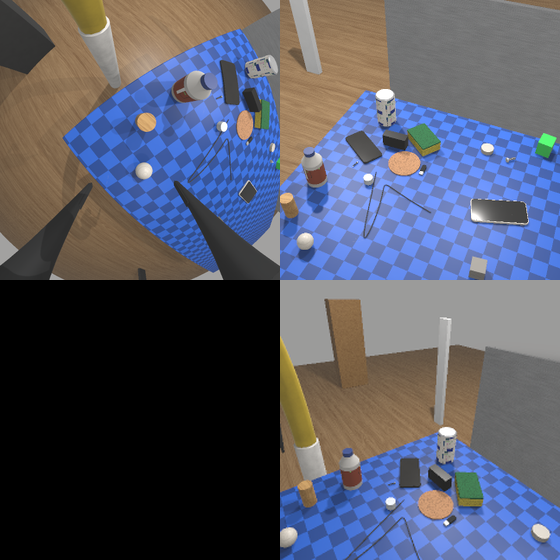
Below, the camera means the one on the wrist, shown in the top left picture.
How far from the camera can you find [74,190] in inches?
42.25

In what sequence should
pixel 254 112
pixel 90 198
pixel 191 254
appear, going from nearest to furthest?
1. pixel 254 112
2. pixel 191 254
3. pixel 90 198

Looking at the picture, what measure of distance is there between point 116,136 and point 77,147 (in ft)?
0.359

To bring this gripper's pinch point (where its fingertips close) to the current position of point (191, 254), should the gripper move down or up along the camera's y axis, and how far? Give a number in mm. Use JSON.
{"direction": "down", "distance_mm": 585}

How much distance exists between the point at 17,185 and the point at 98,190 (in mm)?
1123

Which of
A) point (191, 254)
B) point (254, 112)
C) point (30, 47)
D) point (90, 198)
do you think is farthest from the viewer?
point (90, 198)

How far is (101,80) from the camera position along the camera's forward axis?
91.7 cm

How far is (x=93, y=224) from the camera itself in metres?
1.176

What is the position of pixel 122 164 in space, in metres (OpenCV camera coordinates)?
(-0.045, 0.065, 0.331)

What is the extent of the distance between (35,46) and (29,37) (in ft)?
0.477

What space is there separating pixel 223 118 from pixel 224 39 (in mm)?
293

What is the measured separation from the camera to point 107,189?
0.342 m

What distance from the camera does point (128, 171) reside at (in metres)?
0.336

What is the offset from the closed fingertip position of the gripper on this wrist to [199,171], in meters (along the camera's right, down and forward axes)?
(0.190, 0.055, 0.250)

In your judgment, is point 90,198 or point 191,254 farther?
point 90,198

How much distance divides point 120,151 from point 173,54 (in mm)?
1038

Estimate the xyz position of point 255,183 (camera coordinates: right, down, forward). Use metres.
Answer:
(0.559, 0.205, 0.418)

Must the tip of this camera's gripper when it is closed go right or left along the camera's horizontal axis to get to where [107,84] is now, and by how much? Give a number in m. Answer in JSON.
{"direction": "left", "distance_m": 0.250}

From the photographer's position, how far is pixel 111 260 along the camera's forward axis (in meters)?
1.371

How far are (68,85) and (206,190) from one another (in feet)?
3.805

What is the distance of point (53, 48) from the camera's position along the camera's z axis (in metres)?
0.794

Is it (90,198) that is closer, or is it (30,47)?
(30,47)

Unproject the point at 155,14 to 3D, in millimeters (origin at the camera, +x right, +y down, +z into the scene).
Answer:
(175, -1213, 820)

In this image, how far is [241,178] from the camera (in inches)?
15.49

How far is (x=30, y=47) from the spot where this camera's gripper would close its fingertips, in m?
1.258

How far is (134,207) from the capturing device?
363 millimetres

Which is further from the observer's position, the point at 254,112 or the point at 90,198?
the point at 90,198
